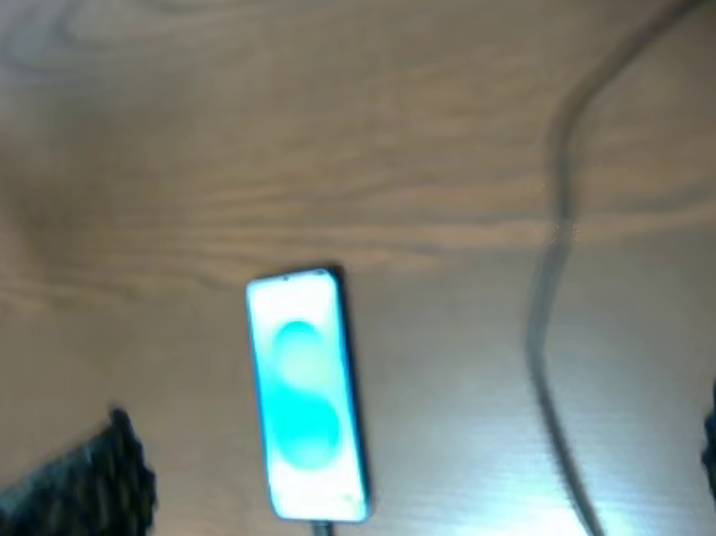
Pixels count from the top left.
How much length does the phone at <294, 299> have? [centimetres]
Roughly 16.5 cm.

